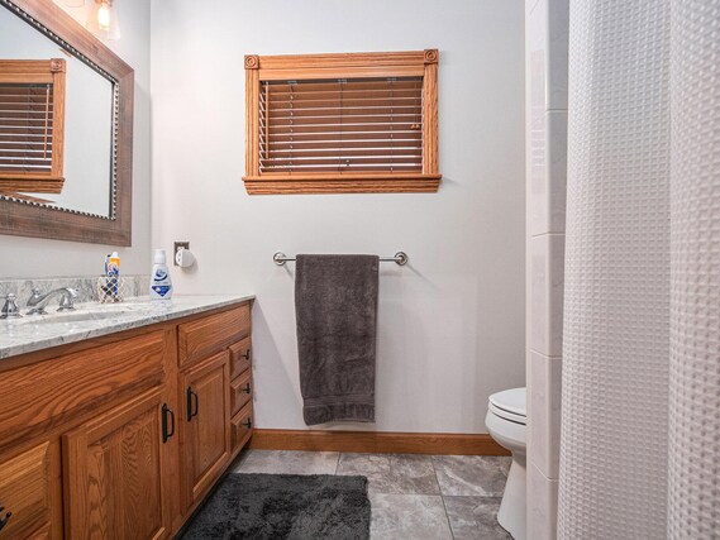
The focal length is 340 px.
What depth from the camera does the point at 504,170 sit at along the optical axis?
69.3 inches

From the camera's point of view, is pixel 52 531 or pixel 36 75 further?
pixel 36 75

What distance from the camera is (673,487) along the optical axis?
0.32 meters

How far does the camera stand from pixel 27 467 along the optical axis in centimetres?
64

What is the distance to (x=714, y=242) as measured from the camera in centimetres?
29

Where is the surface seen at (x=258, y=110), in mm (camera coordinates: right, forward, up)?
(-534, 1807, 841)

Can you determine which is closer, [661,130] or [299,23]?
[661,130]

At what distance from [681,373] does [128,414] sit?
1126 mm

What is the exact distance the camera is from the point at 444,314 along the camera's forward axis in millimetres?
1774

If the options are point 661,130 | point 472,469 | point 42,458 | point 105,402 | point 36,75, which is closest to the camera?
point 661,130

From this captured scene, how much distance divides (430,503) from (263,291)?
124cm

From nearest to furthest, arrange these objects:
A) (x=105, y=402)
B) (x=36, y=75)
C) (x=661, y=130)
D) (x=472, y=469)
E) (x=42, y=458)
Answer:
(x=661, y=130) → (x=42, y=458) → (x=105, y=402) → (x=36, y=75) → (x=472, y=469)

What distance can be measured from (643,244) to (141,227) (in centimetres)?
207

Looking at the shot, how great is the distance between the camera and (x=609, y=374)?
1.55 feet

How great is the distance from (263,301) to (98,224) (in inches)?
31.7

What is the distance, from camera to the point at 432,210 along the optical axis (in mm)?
1774

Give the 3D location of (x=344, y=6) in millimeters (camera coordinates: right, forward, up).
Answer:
(-79, 1802, 1388)

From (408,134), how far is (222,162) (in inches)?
39.6

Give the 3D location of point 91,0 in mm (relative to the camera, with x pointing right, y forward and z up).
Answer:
(-1174, 1506, 1179)

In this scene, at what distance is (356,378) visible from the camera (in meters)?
1.70

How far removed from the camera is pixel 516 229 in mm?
1751

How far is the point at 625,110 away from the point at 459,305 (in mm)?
1366

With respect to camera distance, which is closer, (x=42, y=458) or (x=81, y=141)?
(x=42, y=458)
